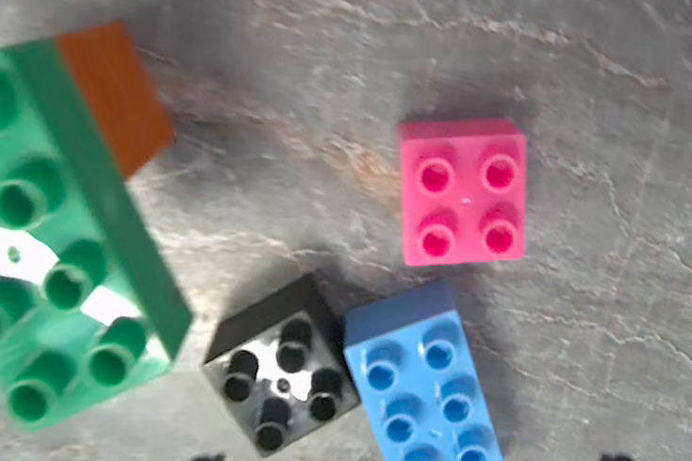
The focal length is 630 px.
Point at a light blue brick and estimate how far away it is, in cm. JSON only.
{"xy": [409, 356], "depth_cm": 17.1}
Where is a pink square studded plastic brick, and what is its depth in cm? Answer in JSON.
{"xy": [459, 160], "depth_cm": 15.9}
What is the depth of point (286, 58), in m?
0.168
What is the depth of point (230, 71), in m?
0.167
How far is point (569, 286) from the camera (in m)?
0.191
